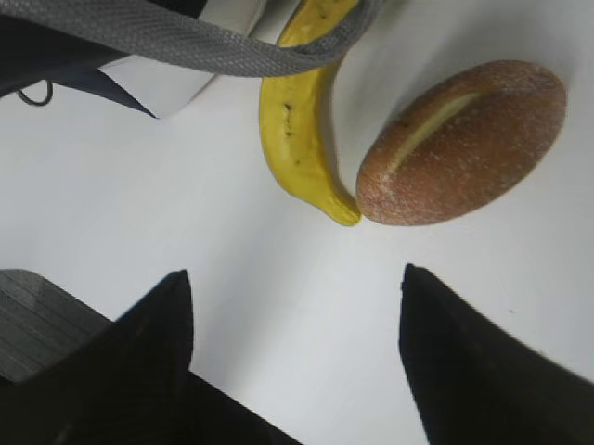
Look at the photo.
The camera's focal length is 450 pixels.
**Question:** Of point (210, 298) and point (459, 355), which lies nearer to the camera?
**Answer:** point (459, 355)

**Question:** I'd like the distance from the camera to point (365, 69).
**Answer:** 28.0 cm

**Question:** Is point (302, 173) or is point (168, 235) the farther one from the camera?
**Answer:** point (168, 235)

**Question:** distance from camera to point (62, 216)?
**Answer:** 35.6 cm

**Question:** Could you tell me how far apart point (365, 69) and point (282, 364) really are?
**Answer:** 20.8 cm

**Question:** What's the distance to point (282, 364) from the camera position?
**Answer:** 32.4 cm

